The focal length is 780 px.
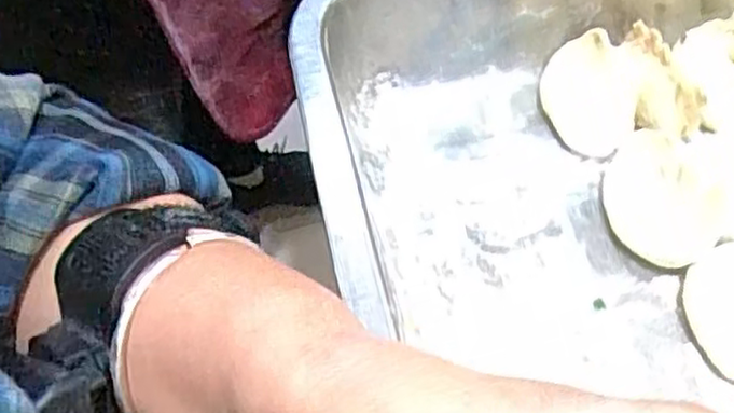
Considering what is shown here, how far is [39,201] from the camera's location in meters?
0.25

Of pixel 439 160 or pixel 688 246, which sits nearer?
pixel 688 246

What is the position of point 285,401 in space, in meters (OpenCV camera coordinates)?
(-0.018, 0.042, 0.169)

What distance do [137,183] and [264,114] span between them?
1.722ft

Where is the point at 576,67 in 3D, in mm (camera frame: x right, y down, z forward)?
(94, -63, 353)

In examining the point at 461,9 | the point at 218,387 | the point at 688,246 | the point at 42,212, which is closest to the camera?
the point at 218,387

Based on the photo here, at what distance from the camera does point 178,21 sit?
26.35 inches

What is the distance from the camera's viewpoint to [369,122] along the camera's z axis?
353 mm

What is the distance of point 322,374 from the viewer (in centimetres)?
16.9

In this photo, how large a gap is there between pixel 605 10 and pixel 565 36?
21mm

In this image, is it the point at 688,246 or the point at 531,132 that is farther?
the point at 531,132

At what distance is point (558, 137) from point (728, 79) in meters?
0.08

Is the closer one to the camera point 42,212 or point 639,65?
point 42,212

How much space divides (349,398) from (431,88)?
0.22m

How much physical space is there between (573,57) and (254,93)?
1.497 ft

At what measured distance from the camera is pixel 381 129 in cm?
35.2

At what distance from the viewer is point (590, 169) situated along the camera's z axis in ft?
1.11

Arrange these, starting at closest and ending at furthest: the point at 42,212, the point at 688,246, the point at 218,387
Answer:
the point at 218,387 < the point at 42,212 < the point at 688,246

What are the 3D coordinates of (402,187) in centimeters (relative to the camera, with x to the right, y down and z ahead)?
(1.5, -0.8, 34.0)

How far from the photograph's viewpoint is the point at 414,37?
345mm

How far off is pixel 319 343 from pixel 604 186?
0.20 m

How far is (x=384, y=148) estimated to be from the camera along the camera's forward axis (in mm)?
348

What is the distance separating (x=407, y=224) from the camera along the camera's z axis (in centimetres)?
32.9
